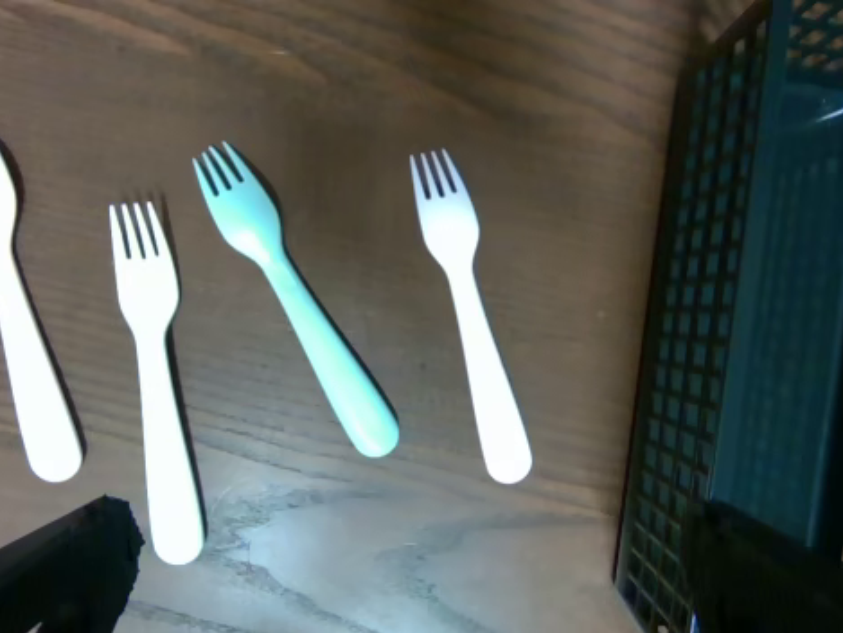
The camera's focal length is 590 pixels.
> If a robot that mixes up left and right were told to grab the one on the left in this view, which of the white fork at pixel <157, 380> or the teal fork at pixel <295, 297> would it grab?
the teal fork
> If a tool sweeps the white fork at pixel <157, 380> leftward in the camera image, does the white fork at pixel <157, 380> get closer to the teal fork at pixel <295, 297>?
no
